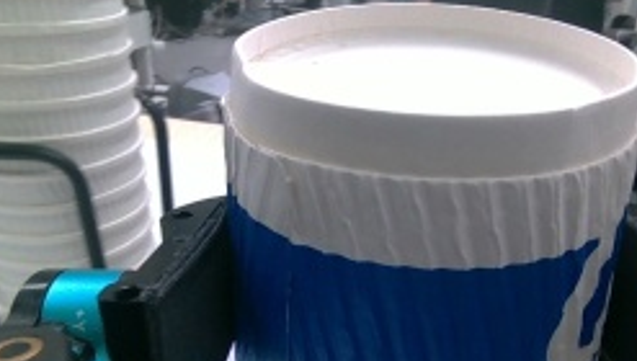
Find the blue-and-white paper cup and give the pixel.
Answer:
(434, 295)

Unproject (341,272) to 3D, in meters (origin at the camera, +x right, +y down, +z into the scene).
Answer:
(0.003, 0.011, 0.069)

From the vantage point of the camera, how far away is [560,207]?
0.214 ft

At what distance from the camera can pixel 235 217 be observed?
8.3 cm

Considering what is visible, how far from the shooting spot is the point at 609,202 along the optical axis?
71mm

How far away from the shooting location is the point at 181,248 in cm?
8.3

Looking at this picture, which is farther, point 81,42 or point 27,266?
point 27,266

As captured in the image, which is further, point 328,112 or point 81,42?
point 81,42

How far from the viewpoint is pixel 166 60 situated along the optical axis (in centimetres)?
308.3

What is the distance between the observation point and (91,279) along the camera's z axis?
0.282ft

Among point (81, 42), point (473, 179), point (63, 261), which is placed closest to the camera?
point (473, 179)

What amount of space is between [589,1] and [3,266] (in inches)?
10.25

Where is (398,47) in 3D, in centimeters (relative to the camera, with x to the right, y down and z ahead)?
(1.3, -2.1, 9.0)

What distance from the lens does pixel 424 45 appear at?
9.3 cm

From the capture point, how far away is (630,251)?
8.6cm

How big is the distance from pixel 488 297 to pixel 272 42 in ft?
0.163

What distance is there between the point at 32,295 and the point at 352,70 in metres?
0.057

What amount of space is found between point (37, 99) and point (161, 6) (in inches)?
141.60
